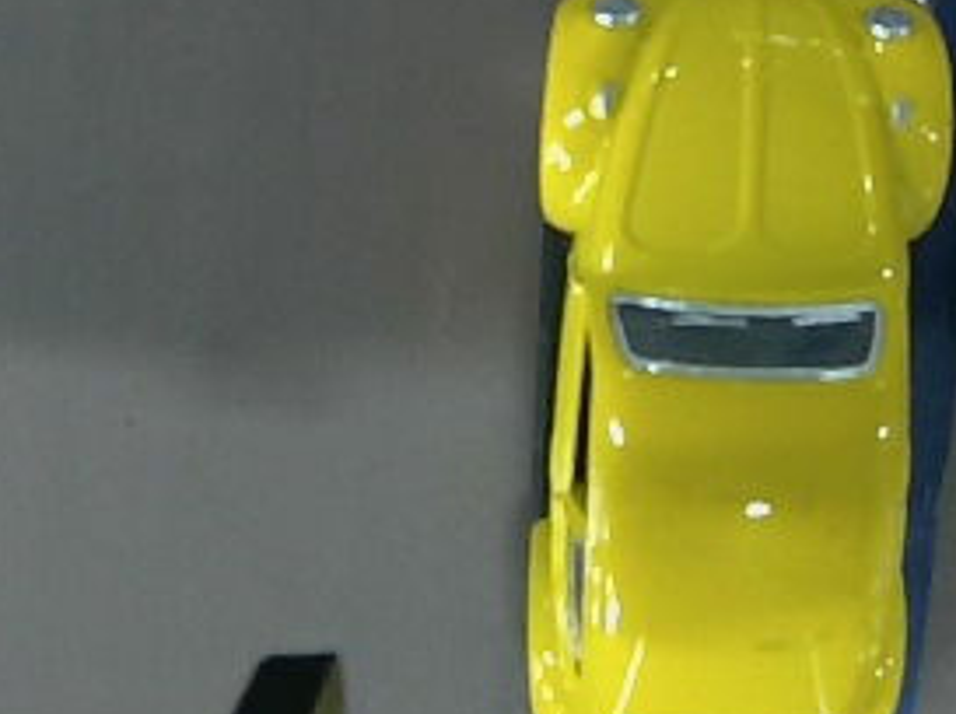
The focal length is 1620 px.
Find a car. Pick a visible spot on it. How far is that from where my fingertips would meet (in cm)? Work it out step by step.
Where the fingertips would meet: pixel (786, 707), depth ≈ 16.0 cm
Car: pixel (747, 92), depth ≈ 17.9 cm
Forward = object depth − fingertip depth = 17.9 − 16.0 = 1.9 cm
Right of the fingertips ≈ -0.3 cm
Down from the fingertips ≈ -6.1 cm
Straight-line distance = √(forward² + right² + down²) = √(1.9² + (-0.3)² + (-6.1)²) = 6.4 cm
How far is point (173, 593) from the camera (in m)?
0.214
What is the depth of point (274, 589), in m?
0.215
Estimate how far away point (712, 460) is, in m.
0.177
